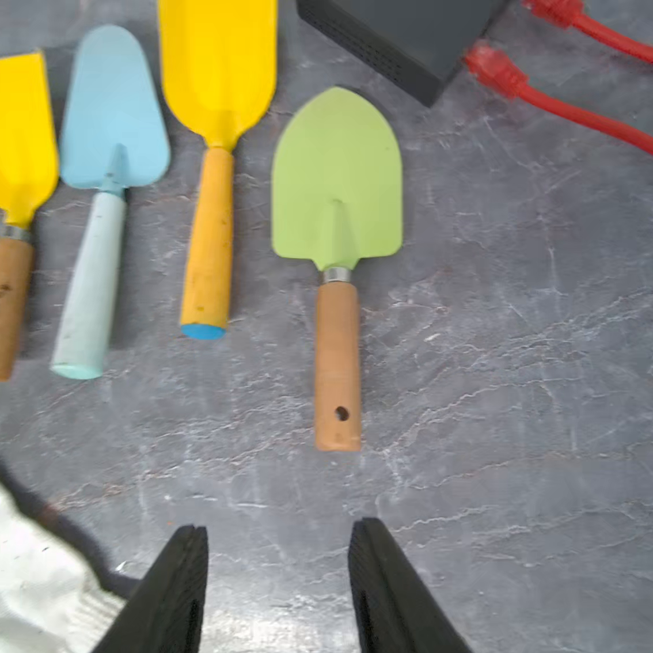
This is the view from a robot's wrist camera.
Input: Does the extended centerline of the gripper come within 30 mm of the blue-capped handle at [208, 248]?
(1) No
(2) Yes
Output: 1
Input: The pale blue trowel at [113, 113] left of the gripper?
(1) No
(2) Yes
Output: 2
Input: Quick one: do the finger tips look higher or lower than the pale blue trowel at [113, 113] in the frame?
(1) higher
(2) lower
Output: 2
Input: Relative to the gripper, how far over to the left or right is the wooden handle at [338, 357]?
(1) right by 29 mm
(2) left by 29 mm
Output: 1
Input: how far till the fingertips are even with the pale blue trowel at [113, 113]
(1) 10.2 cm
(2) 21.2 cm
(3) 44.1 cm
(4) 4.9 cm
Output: 2
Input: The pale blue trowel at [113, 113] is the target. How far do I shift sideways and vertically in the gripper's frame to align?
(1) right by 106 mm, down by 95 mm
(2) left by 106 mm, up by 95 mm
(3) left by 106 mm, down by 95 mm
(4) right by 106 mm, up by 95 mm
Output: 2
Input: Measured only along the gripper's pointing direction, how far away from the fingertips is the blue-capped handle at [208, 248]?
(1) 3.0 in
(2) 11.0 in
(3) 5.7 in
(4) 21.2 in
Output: 3
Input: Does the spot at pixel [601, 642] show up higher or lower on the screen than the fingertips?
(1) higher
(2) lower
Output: 2
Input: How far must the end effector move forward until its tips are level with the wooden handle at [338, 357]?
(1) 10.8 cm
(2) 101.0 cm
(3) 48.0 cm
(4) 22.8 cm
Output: 1
